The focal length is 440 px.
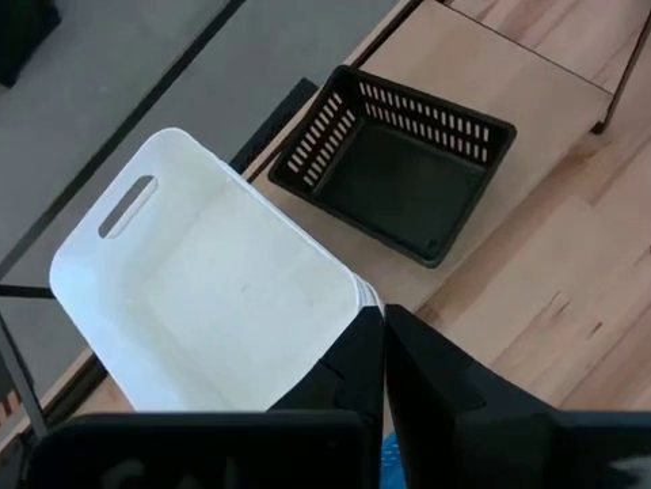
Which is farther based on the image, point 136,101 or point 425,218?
point 136,101

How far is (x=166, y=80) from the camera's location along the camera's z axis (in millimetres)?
1871

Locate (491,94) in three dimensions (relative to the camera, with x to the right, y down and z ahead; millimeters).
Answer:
(140, -126, 365)

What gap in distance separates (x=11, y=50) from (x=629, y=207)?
2.767 m

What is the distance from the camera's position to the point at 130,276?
1.126 feet

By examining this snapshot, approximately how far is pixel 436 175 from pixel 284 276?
0.152 meters

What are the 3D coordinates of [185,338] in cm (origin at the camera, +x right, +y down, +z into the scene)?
(-10.5, 7.1, 33.1)

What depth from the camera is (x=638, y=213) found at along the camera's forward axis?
33.8cm

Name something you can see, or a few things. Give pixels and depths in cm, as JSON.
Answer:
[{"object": "black basket", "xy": [392, 160], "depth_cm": 38.1}]

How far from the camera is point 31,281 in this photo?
1.831 metres

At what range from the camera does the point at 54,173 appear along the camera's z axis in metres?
1.975

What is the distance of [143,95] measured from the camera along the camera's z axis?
6.233ft

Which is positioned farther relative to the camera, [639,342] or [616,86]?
[616,86]

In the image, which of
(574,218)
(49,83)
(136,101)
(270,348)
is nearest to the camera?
(270,348)

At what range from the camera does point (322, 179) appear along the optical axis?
396mm

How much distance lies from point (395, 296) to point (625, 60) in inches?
11.49

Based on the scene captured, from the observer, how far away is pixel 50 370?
1.651 metres

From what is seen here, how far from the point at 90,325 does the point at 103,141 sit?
186.7cm
